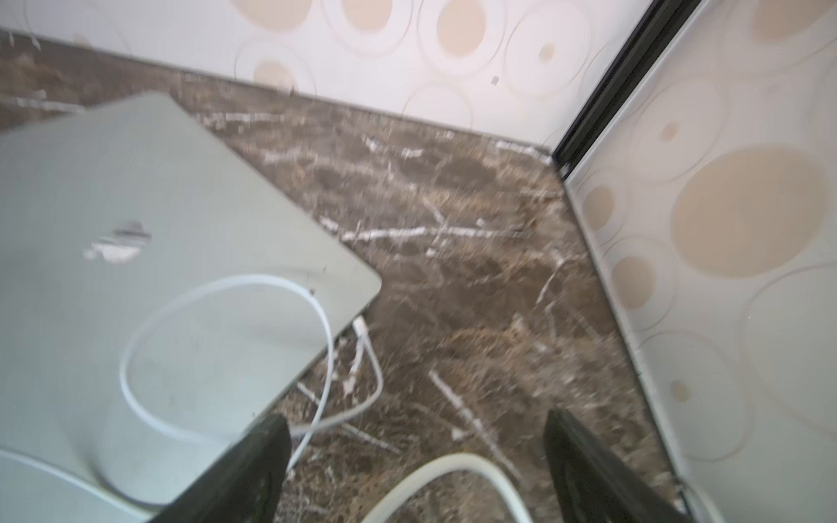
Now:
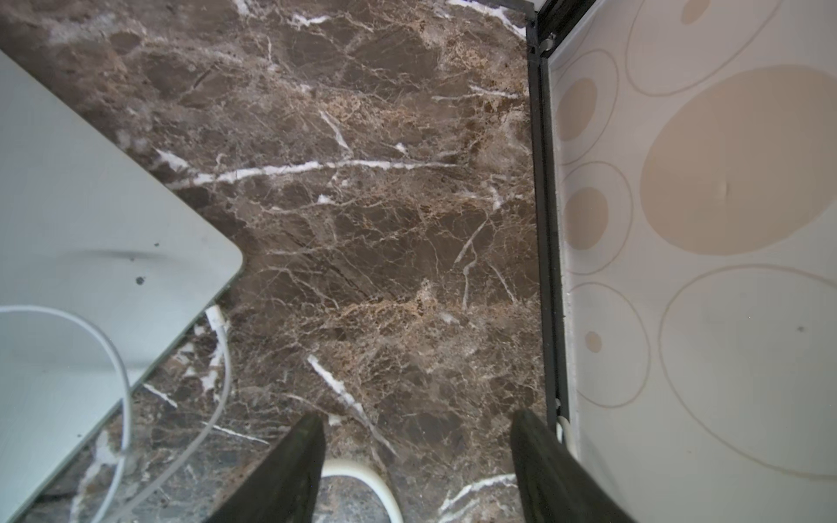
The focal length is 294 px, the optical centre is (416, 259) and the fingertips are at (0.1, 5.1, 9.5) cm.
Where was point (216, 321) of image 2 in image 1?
[361, 328]
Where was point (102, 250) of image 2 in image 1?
[288, 269]
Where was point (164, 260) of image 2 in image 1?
[329, 279]
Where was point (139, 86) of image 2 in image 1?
[311, 183]
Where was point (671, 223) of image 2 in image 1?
[712, 260]
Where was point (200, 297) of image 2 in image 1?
[353, 308]
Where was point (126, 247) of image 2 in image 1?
[305, 267]
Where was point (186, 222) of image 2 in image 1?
[343, 257]
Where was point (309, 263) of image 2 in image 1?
[424, 296]
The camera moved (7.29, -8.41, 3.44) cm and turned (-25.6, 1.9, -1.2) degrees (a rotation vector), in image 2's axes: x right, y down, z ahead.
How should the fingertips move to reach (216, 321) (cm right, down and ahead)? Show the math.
Same point in image 1: (361, 328)
Lens distortion: small
With the camera's turn undone = (361, 328) rotated by (25.6, -1.9, 1.2) degrees = (351, 193)
Disparity in x = 351 - 216 = 135 px
Pixels from centre = 351 - 416 = -65 px
Depth = (focal length * move right - pixels from centre * move ahead) / disparity = (294 * 7.29 - (-65) * 3.44) / 135 = (2143.26 - (-223.6)) / 135 = 2366.86 / 135 = 17.5 cm
Right of the camera: about -12.0 cm
Down from the camera: about 3.5 cm
From the fingertips = (right, down, depth) - fingertips = (-12.0, 3.5, 17.5) - (0.1, 5.1, 9.5) = (-12.1, -1.6, 8.0) cm
Between the fingers? no
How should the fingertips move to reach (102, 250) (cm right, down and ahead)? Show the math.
Same point in image 1: (288, 269)
Lens distortion: small
With the camera's turn undone = (288, 269) rotated by (25.6, -1.9, 1.2) degrees = (265, 126)
Disparity in x = 265 - 102 = 163 px
Pixels from centre = 265 - 416 = -151 px
Depth = (focal length * move right - pixels from centre * move ahead) / disparity = (294 * 7.29 - (-151) * 3.44) / 163 = (2143.26 - (-519.44)) / 163 = 2662.7 / 163 = 16.3 cm
Right of the camera = (x - centre x) * depth / focal length = (102 - 416) * 16.3 / 294 = -17.4 cm
Down from the camera = (y - centre y) * depth / focal length = (250 - 259) * 16.3 / 294 = -0.5 cm
From the fingertips = (right, down, depth) - fingertips = (-17.4, -0.5, 16.3) - (0.1, 5.1, 9.5) = (-17.5, -5.6, 6.8) cm
Between the fingers? no
